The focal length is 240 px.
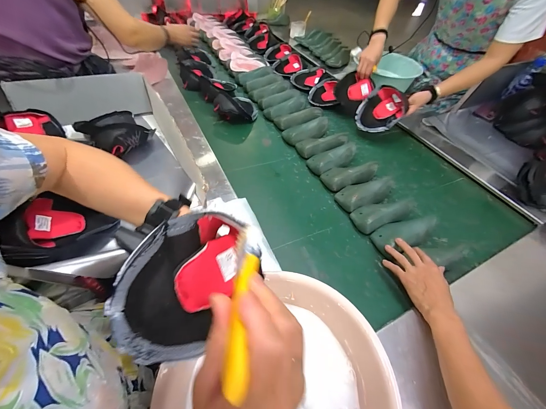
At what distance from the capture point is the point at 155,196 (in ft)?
1.166

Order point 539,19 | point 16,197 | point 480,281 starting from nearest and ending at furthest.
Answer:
point 16,197, point 480,281, point 539,19

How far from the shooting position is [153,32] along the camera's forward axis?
2.926 ft

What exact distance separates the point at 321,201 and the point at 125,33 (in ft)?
2.856

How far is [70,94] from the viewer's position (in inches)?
30.61

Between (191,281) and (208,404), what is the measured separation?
145 mm

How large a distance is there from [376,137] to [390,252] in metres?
0.604

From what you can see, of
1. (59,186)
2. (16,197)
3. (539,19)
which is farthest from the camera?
(539,19)

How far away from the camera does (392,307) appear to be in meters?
0.543

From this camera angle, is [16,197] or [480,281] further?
[480,281]

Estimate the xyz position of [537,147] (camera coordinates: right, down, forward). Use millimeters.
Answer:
(1028, -221, 950)

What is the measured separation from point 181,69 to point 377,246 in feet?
3.581

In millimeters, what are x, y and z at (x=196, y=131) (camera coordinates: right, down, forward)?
(-280, -268, 896)

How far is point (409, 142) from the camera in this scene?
1.001m

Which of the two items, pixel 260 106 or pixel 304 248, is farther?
pixel 260 106

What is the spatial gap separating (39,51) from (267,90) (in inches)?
29.89

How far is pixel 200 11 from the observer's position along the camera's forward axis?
5.661ft

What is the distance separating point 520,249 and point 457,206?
0.184 metres

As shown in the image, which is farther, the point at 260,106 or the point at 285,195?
the point at 260,106

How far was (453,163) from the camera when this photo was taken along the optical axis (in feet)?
3.037

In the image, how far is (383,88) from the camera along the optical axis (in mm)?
926

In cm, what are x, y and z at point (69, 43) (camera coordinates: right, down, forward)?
(-64.7, -51.1, 77.8)

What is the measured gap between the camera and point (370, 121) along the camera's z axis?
37.47 inches
